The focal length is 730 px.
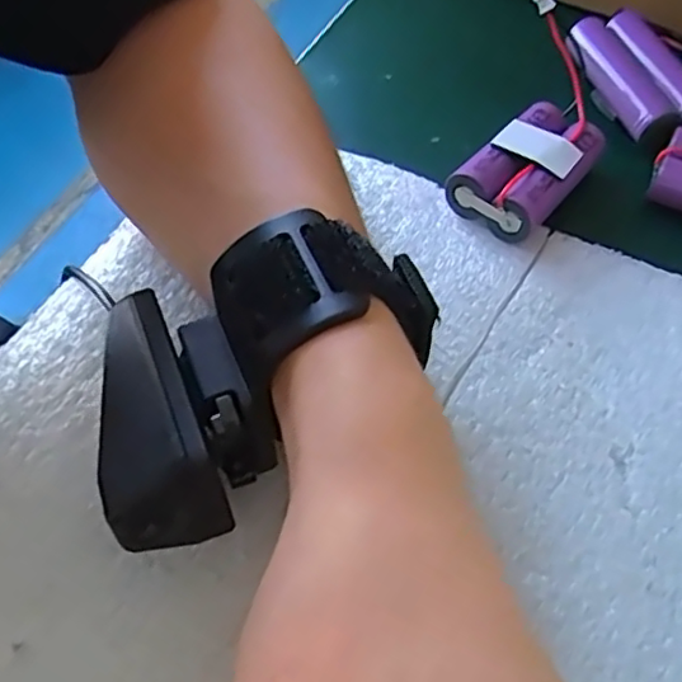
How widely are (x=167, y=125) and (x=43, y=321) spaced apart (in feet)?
0.257

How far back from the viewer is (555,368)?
23.3 centimetres

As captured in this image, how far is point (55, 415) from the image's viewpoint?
0.225 meters

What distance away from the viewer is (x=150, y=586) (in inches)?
7.81

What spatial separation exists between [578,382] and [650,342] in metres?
0.030

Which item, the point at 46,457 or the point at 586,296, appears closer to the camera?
the point at 46,457

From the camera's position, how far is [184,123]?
0.741 ft

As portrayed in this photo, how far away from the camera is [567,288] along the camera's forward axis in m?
0.248

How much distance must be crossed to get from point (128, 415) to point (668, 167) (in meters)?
0.217

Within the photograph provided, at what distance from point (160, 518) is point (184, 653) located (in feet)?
0.135

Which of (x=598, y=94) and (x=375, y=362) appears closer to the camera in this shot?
(x=375, y=362)

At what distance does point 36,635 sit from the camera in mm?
193

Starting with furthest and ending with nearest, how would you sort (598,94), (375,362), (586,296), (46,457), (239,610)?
(598,94)
(586,296)
(46,457)
(239,610)
(375,362)

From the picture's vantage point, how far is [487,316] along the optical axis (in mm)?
243

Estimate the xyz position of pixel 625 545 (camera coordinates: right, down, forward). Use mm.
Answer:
(81, 58, 203)

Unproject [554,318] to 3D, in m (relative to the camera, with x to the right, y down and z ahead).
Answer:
(0.071, -0.008, 0.240)

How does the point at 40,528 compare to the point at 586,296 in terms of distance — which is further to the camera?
the point at 586,296

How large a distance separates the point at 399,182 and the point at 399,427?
149mm

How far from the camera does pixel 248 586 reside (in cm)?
19.7

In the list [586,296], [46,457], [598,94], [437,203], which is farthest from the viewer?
[598,94]

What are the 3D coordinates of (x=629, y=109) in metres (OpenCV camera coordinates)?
(0.120, -0.096, 0.301)

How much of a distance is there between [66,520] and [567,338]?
162mm

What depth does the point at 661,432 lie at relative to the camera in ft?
0.719
